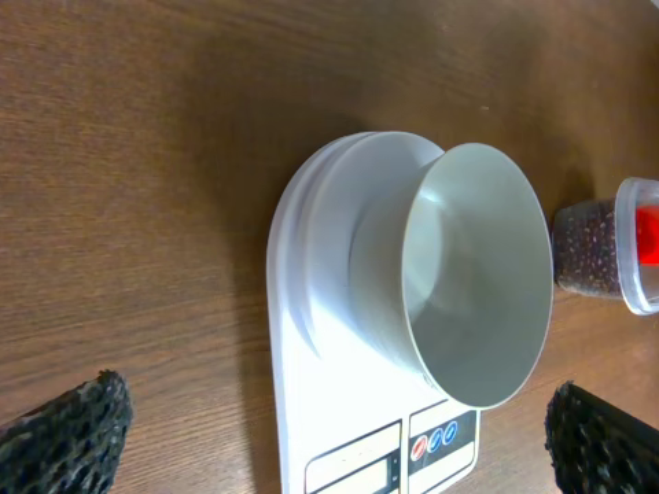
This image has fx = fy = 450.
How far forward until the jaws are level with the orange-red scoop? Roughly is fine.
29 centimeters ahead.
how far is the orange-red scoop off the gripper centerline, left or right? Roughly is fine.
27 centimeters right, approximately.
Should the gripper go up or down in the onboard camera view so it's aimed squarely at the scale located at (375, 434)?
Looks like down.
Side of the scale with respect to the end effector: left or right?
Pretty sure it's right.
